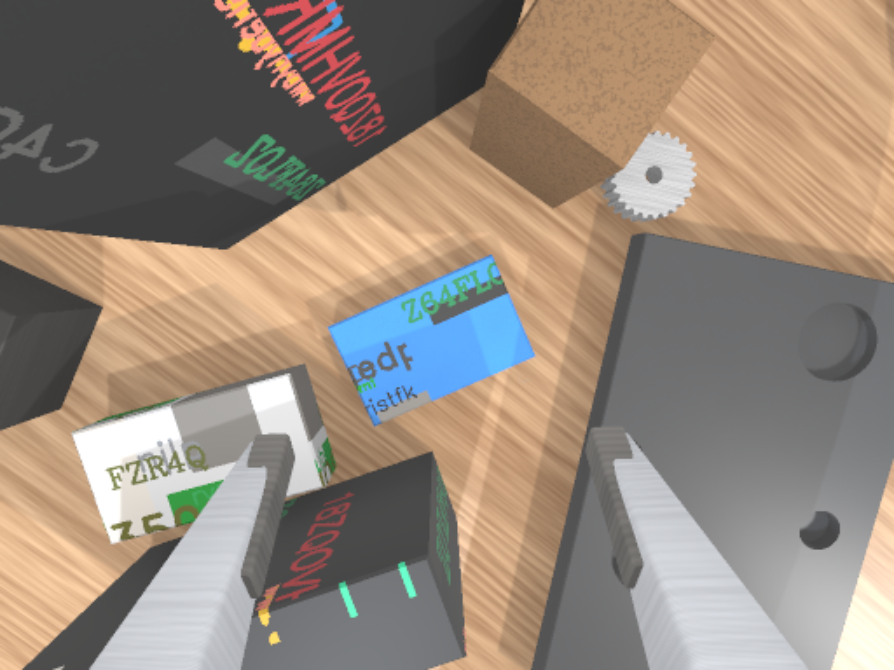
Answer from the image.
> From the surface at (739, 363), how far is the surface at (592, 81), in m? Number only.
0.118
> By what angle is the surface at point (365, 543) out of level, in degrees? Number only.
90
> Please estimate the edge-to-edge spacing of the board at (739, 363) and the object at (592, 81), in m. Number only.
0.029
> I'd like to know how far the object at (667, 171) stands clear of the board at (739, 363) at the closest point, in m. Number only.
0.005
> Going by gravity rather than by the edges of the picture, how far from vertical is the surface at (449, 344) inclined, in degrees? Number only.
90
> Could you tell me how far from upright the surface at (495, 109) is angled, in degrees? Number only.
0
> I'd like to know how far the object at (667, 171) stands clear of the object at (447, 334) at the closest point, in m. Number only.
0.045
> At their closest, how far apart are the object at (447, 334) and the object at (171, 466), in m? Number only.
0.015
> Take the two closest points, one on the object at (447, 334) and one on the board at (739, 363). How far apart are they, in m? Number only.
0.027
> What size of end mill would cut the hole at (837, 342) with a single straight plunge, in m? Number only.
0.027
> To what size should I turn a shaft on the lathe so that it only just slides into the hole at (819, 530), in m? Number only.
0.015
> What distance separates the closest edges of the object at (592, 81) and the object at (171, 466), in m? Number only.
0.096
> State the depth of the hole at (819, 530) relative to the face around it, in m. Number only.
0.006
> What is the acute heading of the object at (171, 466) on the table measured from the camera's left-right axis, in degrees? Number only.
15
